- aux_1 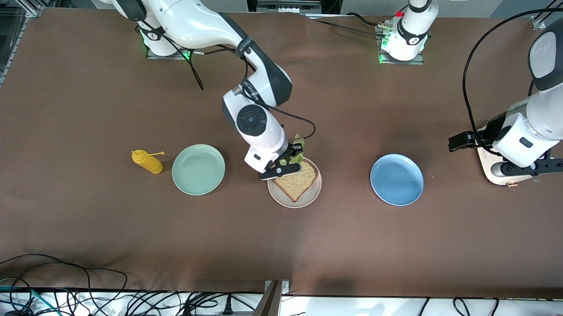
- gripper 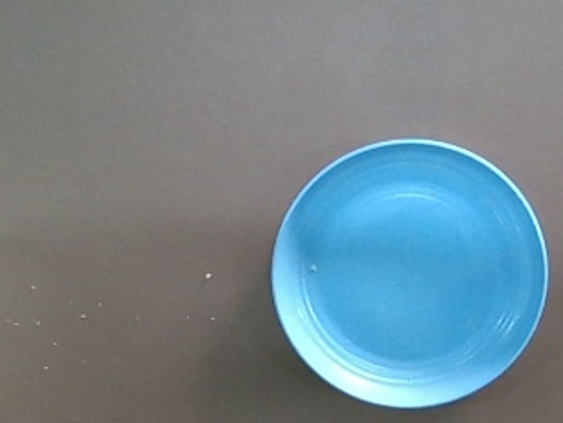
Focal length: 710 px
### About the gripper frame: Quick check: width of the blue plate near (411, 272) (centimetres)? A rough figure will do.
20

